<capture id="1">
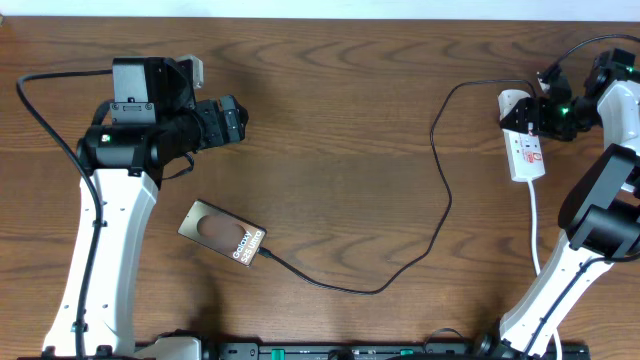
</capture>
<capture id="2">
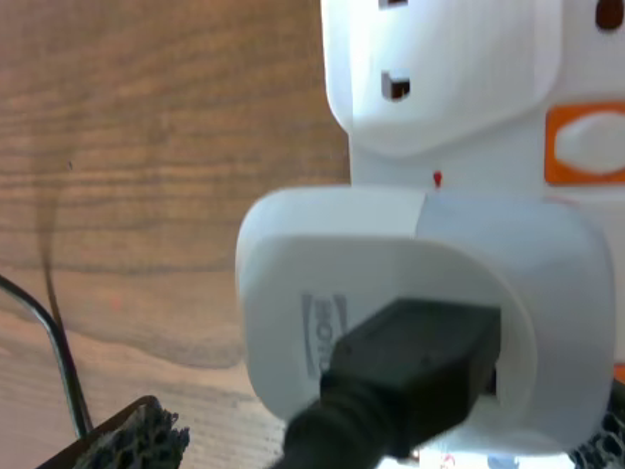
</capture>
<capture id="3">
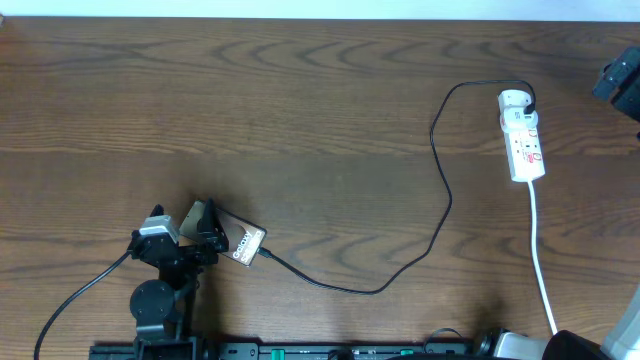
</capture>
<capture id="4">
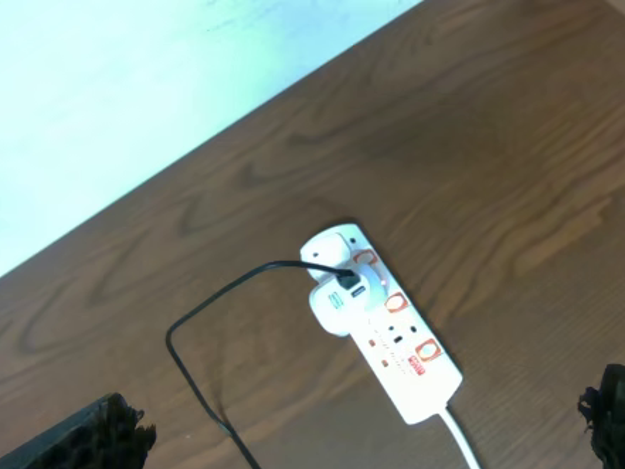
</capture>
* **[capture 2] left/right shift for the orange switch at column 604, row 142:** Right 1.9 inches.
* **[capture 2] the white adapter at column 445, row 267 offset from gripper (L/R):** Right 0.6 inches.
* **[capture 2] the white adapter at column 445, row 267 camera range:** 2.7 inches.
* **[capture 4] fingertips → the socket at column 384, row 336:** 13.5 inches.
